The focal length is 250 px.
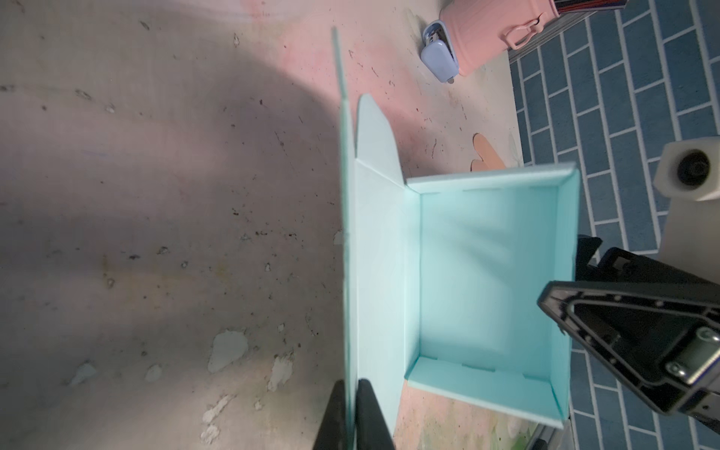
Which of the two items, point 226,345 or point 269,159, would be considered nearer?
point 226,345

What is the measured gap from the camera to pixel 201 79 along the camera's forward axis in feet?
0.477

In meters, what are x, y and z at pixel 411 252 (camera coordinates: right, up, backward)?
(0.050, -0.006, -0.208)

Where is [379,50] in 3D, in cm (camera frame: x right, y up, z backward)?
(3.0, 18.7, -25.9)

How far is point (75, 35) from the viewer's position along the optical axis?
11.4 cm

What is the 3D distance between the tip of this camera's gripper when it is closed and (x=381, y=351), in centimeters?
5.4

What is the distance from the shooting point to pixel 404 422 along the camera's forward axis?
0.220 m

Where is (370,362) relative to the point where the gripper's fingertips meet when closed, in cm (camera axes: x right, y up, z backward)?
(1.1, -0.4, -3.3)

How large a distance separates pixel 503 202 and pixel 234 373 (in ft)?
0.715

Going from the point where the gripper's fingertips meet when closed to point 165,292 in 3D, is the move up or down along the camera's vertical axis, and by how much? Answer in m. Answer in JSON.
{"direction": "up", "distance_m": 0.030}

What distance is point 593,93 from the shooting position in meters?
0.529

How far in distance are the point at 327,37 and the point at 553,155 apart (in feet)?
2.003

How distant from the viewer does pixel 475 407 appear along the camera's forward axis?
303 millimetres

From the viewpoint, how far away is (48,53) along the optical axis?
0.108 m

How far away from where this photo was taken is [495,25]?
12.63 inches

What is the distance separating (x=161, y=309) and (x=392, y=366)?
0.134 metres

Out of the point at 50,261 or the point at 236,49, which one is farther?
the point at 236,49

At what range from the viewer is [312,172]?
187mm

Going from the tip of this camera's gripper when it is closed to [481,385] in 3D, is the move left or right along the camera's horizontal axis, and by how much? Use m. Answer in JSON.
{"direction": "right", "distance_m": 0.102}

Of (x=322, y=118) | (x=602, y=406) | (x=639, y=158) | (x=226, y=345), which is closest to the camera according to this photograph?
(x=226, y=345)

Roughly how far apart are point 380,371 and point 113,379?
124 mm

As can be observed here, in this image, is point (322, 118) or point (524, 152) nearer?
point (322, 118)

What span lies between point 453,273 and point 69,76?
25.6 cm

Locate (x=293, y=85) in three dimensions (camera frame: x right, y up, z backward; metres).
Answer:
(-0.042, 0.110, -0.186)

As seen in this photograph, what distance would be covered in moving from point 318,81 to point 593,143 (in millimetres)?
634

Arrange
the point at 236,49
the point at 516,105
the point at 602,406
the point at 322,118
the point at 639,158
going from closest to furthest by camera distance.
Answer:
1. the point at 236,49
2. the point at 322,118
3. the point at 639,158
4. the point at 602,406
5. the point at 516,105

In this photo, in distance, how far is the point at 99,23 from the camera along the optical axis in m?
0.119
